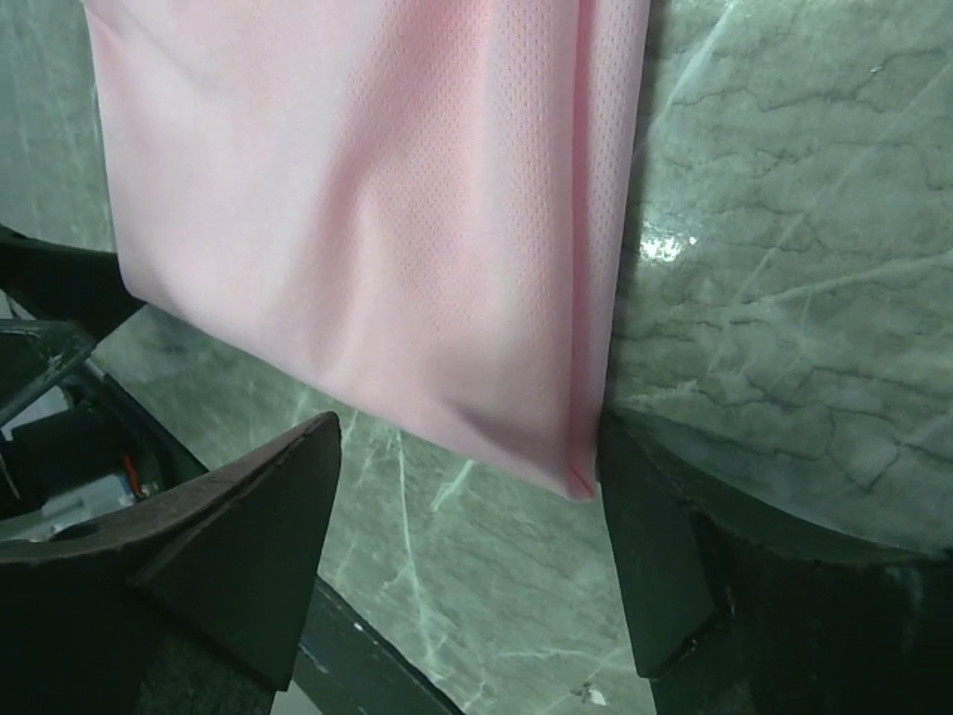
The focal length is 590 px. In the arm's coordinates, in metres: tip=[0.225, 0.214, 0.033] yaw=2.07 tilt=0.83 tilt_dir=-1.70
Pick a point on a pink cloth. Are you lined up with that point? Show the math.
Pink cloth: pixel (368, 189)
Going straight down, the gripper lands at: (480, 420)
Error right in the picture ≈ -0.038 m
Error up in the picture ≈ 0.055 m
Picture right, in the arm's axes = (cos(yaw), sin(yaw)) = (cos(2.07), sin(2.07)) = (-0.479, 0.878)
Picture up, in the arm's axes = (-sin(yaw), cos(yaw)) = (-0.878, -0.479)
Move = error right * picture right + error up * picture up = -0.038 * (-0.479, 0.878) + 0.055 * (-0.878, -0.479) = (-0.030, -0.060) m
Goal = tip + move = (0.225, 0.214) + (-0.030, -0.060) = (0.195, 0.154) m
Length of the move = sqrt((-0.030)^2 + (-0.060)^2) = 0.067 m
Lined up (within 0.02 m)? 0.067 >= 0.02, so no
